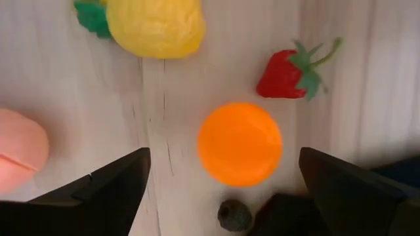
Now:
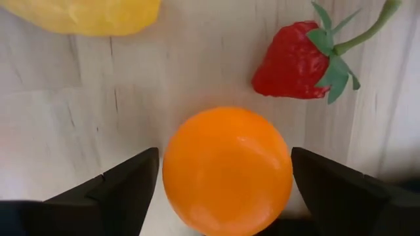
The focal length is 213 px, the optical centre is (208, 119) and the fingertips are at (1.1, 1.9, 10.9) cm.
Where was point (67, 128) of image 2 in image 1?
[130, 119]
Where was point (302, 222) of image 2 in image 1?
[300, 199]
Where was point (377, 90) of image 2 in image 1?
[346, 96]
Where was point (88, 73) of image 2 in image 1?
[148, 82]
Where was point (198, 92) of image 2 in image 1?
[220, 95]
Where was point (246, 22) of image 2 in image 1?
[251, 51]
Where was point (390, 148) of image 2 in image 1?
[364, 140]
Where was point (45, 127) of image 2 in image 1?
[116, 118]
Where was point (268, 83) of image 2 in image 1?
[267, 89]
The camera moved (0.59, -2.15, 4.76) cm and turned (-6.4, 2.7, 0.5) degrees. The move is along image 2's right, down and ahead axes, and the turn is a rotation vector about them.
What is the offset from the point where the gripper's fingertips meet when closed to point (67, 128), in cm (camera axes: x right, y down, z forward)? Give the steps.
Same point in image 1: (130, 119)
Lens distortion: small
Corrected for the turn = (130, 119) rotated by (6.4, -2.7, -0.5) degrees = (118, 96)
Disparity in x = 118 − 67 = 51 px
Pixels from centre = 118 − 208 = -90 px
Depth = (focal length × move right − pixels from centre × move ahead) ÷ disparity = (213 × 0.59 − (-90) × 4.76) ÷ 51 = (125.67 − (-428.4)) ÷ 51 = 554.07 ÷ 51 = 10.9 cm
Right of the camera = (x − centre x) × depth ÷ focal length = (67 − 208) × 10.9 ÷ 213 = -7.2 cm
Down from the camera = (y − centre y) × depth ÷ focal length = (128 − 119) × 10.9 ÷ 213 = 0.5 cm
From the fingertips = (right, down, depth) − fingertips = (-7.2, 0.5, 10.9) − (1.1, 1.9, 10.9) = (-8.3, -1.4, 0.0) cm
Between the fingers? no
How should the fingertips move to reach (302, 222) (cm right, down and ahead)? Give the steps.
Same point in image 1: (300, 199)
Lens distortion: small
Corrected for the turn = (300, 199) rotated by (6.4, -2.7, -0.5) degrees = (286, 171)
Disparity in y = 171 − 222 = -51 px
Pixels from centre = 171 − 119 = 52 px
Depth = (focal length × move down − pixels from centre × move ahead) ÷ disparity = (213 × (-2.15) − 52 × 4.76) ÷ (-51) = (-457.95 − 247.52) ÷ (-51) = -705.47 ÷ (-51) = 13.8 cm
Right of the camera = (x − centre x) × depth ÷ focal length = (302 − 208) × 13.8 ÷ 213 = 6.1 cm
Down from the camera = (y − centre y) × depth ÷ focal length = (222 − 119) × 13.8 ÷ 213 = 6.7 cm
From the fingertips = (right, down, depth) − fingertips = (6.1, 6.7, 13.8) − (1.1, 1.9, 10.9) = (5.0, 4.8, 2.9) cm
Between the fingers? no
